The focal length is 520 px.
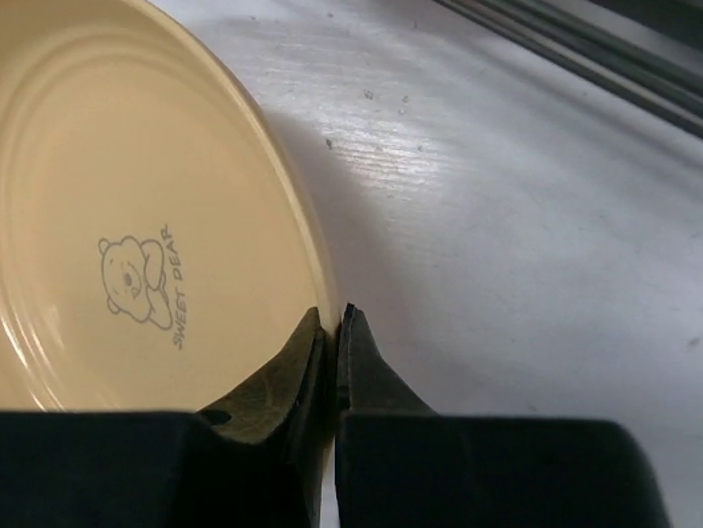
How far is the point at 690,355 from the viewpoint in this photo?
0.18 m

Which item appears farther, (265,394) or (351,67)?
(351,67)

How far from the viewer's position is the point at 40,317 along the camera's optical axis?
0.22 metres

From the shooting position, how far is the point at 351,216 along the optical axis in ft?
0.66

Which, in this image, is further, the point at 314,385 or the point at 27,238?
the point at 27,238

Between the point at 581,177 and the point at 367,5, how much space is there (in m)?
0.10

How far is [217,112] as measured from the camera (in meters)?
0.15

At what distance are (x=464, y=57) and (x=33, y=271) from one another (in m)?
0.19

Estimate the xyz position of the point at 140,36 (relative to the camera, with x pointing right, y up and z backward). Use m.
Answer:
(-0.061, 0.066, -0.150)

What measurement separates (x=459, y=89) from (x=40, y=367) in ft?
0.67

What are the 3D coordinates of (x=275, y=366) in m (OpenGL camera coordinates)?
(-0.015, -0.020, -0.101)

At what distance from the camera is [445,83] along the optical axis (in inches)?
7.58

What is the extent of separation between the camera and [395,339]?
19.8cm

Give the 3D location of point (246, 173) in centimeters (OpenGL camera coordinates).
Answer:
(-3.1, 2.6, -15.2)

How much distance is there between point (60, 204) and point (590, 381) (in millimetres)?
208

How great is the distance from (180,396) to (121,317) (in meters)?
0.04

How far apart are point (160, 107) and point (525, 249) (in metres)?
0.13

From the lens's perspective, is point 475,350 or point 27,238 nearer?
point 475,350

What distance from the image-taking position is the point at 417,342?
197 mm

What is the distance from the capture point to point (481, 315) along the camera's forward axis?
191mm

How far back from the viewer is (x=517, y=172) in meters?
0.19

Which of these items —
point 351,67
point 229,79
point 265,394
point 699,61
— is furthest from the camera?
point 351,67

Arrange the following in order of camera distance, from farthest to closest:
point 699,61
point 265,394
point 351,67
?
1. point 351,67
2. point 699,61
3. point 265,394
